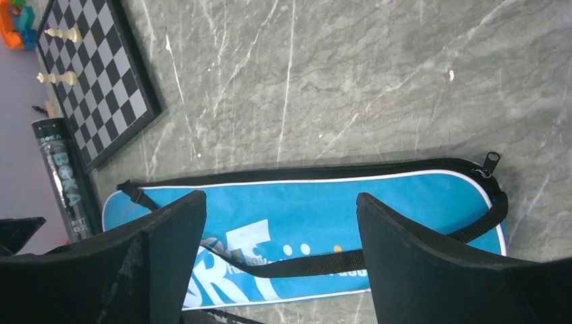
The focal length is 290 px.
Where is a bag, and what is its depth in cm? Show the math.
Pixel: (280, 254)
Edges: (301, 168), (312, 297)
Size in the image = sqrt((312 - 301)^2 + (297 - 168)^2) = 129 px
Physical size ≈ 14.3 cm
Depth = focal length * physical size / size in the image = 290 * 14.3 / 129 = 32.1 cm
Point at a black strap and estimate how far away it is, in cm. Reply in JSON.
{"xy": [338, 262], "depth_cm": 27.9}
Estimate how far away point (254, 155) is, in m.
0.36
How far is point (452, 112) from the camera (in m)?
0.23
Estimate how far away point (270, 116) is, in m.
0.34
